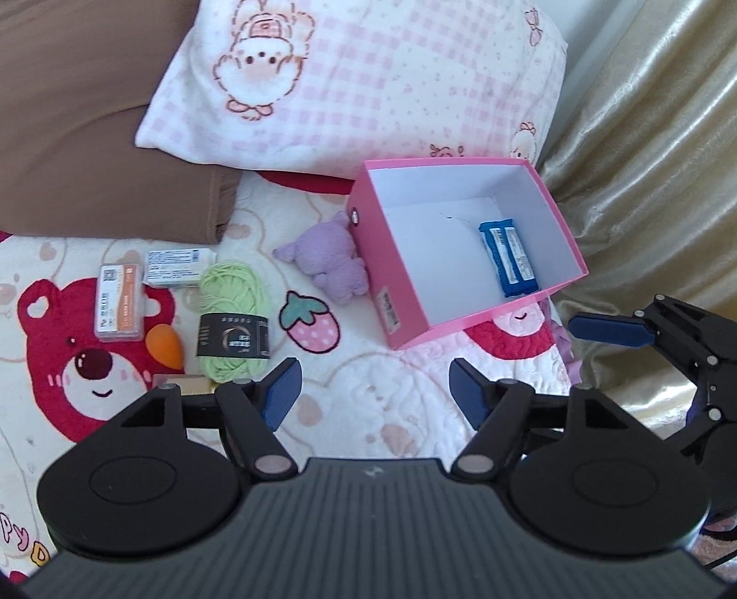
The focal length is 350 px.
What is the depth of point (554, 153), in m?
0.67
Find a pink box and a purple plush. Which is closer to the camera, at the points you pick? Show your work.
Pink box: at (400, 295), depth ≈ 34.7 cm
Purple plush: at (327, 262), depth ≈ 39.3 cm
Comparison: 34.7 < 39.3
Answer: pink box
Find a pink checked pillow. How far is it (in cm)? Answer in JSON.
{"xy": [368, 78], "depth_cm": 37.1}
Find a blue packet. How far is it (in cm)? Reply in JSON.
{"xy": [506, 258], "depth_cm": 48.8}
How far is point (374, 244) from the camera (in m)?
0.39
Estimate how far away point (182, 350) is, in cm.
32.8
